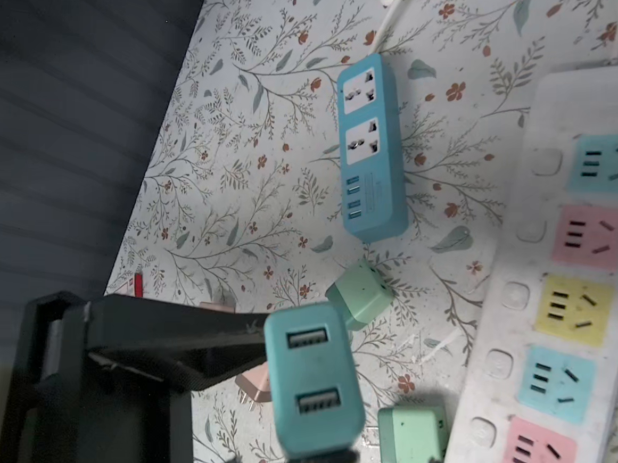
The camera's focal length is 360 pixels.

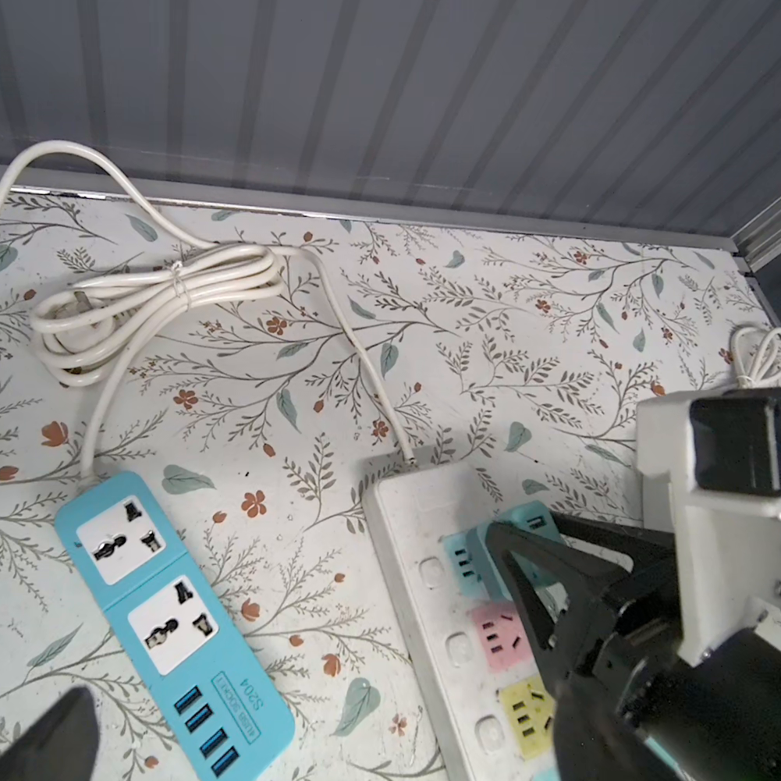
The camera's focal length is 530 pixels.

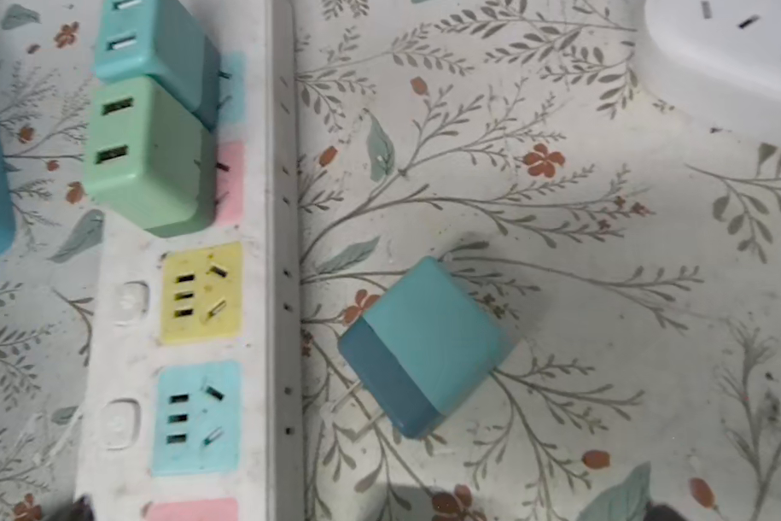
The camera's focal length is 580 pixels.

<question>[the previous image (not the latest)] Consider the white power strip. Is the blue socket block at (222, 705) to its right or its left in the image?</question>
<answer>left</answer>
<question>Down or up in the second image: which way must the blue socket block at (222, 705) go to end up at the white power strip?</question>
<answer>up</answer>
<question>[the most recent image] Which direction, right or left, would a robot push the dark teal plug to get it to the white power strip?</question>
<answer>left</answer>
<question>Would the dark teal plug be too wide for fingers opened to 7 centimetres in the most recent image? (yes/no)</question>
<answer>No.</answer>
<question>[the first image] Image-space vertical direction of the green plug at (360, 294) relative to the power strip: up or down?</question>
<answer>up</answer>
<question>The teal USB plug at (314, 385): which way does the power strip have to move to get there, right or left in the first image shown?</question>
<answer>left</answer>
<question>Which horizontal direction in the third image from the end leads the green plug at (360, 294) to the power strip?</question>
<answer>right</answer>
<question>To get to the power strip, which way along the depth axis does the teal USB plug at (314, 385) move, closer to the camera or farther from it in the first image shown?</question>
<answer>farther</answer>
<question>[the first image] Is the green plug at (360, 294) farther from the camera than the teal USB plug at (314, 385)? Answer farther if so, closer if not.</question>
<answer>farther</answer>
